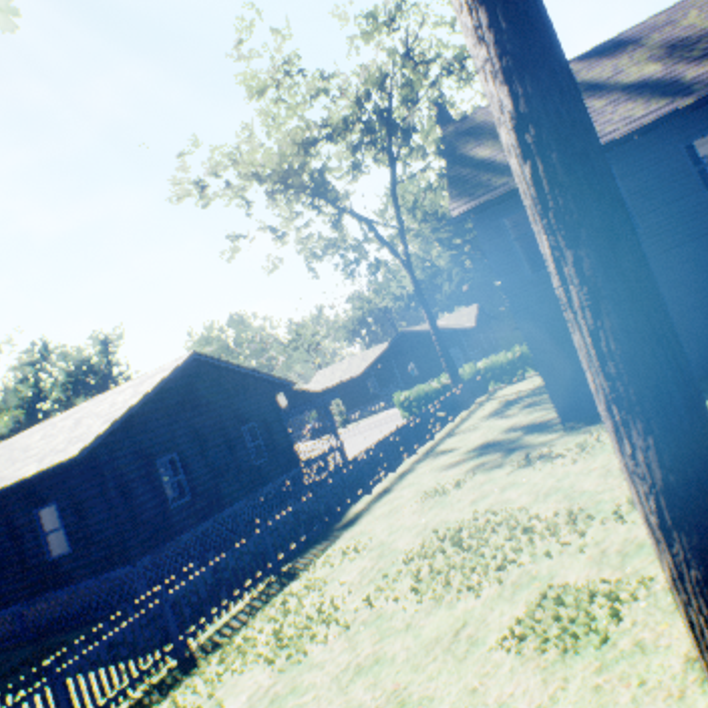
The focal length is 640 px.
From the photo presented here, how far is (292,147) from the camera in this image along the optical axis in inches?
1329

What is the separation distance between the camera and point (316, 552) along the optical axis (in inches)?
647

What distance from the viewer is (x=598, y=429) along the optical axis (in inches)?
655

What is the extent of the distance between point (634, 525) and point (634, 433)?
704 cm

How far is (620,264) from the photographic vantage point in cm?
319

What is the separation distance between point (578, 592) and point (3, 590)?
1952cm

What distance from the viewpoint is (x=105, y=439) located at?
19.9 meters

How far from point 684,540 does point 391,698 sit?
17.9ft

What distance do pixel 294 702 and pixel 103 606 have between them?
1506cm

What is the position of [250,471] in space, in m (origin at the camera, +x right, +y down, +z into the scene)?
(-3.92, 4.30, 25.46)

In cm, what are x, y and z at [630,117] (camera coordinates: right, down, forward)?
(799, -686, 1762)

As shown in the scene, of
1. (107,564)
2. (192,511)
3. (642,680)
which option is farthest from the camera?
(192,511)

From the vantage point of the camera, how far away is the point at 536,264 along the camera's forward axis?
19223 mm

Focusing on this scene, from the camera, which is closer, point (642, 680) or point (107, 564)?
point (642, 680)

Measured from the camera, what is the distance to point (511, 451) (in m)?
18.5

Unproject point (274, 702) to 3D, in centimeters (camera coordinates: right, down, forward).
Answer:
(-100, 439, 893)

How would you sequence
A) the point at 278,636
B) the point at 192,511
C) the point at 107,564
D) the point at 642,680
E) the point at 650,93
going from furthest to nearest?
the point at 192,511 → the point at 107,564 → the point at 650,93 → the point at 278,636 → the point at 642,680

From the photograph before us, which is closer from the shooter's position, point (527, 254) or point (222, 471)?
point (527, 254)

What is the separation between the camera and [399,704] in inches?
295

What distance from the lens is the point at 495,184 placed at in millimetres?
19285

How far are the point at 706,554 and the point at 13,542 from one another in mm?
22204

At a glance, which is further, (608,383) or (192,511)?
(192,511)

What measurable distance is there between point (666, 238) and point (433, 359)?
5084 centimetres
